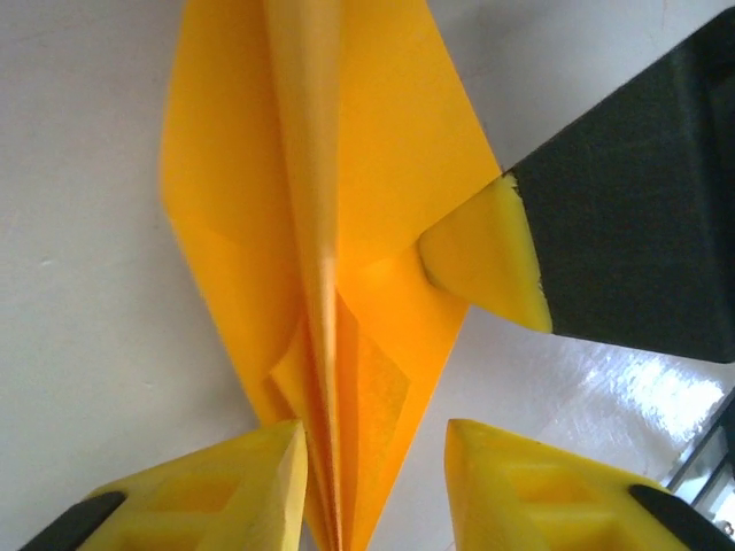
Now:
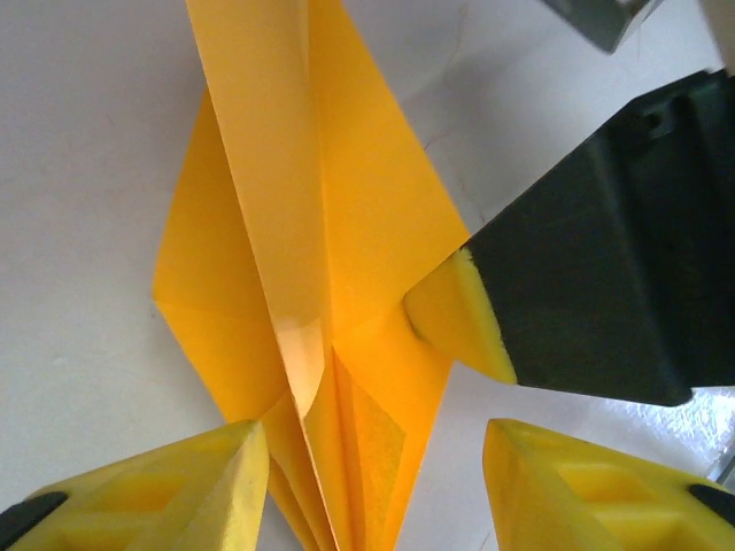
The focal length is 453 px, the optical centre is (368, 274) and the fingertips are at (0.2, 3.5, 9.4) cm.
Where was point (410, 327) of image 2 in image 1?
[423, 270]
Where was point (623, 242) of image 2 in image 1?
[695, 174]
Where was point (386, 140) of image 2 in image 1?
[421, 63]
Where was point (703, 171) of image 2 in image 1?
out of view
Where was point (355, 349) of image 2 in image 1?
[362, 291]
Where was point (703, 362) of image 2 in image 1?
out of view
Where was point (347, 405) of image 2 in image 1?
[347, 351]
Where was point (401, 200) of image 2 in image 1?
[430, 129]
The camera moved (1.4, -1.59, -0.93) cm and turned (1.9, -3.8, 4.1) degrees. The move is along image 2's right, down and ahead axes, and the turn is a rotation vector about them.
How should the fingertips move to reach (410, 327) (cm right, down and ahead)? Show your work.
In image 1: (423, 270)
Lens distortion: small
With the camera's turn undone = (423, 270) rotated by (-1.9, 3.8, -4.1) degrees = (454, 280)
Parallax in y = 280 - 327 = -47 px
Pixels from centre = 280 - 274 = 6 px
Depth = (focal length · move down - pixels from centre · move ahead) / parallax = (453 · (-1.59) - 6 · (-0.93)) / (-47) = (-720.27 - (-5.58)) / (-47) = -714.69 / (-47) = 15.2 cm
Right of the camera = (x - centre x) · depth / focal length = (410 - 368) · 15.2 / 453 = 1.4 cm
Down from the camera = (y - centre y) · depth / focal length = (327 - 274) · 15.2 / 453 = 1.8 cm
Offset = (right, down, depth) - fingertips = (1.4, 1.8, 15.2) - (0.2, 3.5, 9.4) = (1.2, -1.7, 5.8) cm
Between the fingers? no
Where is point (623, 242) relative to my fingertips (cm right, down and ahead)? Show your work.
In image 1: (695, 174)
Lens distortion: small
With the camera's turn undone = (695, 174) rotated by (-1.9, 3.8, -4.1) degrees = (732, 160)
Parallax in x = 732 - 623 = 109 px
Pixels from centre = 732 - 368 = 364 px
Depth = (focal length · move right - pixels from centre · move ahead) / parallax = (453 · 1.4 - 364 · (-0.93)) / 109 = (634.2 - (-338.52)) / 109 = 972.72 / 109 = 8.9 cm
Right of the camera = (x - centre x) · depth / focal length = (623 - 368) · 8.9 / 453 = 5.0 cm
Down from the camera = (y - centre y) · depth / focal length = (242 - 274) · 8.9 / 453 = -0.6 cm
Offset = (right, down, depth) - fingertips = (5.0, -0.6, 8.9) - (0.2, 3.5, 9.4) = (4.8, -4.1, -0.5) cm
Between the fingers? no
